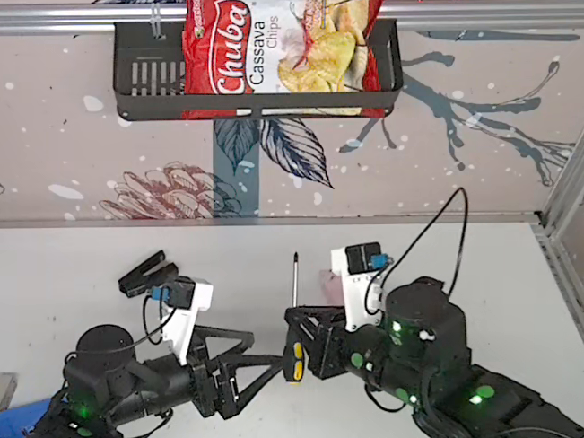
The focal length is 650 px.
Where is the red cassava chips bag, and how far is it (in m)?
(239, 40), 0.893 m
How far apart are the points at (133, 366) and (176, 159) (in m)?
0.633
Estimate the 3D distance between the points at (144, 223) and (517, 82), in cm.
69.3
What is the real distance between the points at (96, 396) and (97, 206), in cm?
69.6
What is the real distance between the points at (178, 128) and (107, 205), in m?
0.226
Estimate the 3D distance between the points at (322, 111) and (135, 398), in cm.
49.1
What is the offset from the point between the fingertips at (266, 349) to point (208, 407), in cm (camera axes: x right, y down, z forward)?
-6.7, 5.4, -6.3
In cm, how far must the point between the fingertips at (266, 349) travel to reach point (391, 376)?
15.4
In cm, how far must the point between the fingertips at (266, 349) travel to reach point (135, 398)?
16.5
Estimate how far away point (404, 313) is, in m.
0.599
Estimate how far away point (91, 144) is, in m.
1.140
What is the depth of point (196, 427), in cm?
96.0
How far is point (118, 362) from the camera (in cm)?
62.5
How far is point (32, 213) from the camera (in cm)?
126.3
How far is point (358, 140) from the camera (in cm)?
116.4
